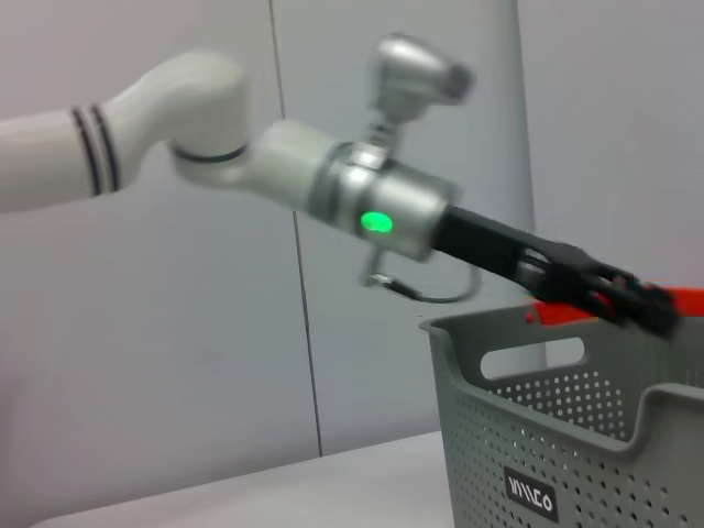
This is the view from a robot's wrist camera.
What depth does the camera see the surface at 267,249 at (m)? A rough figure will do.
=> 0.85 m
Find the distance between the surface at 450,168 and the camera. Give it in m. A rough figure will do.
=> 0.92 m
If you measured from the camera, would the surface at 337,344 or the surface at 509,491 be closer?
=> the surface at 509,491
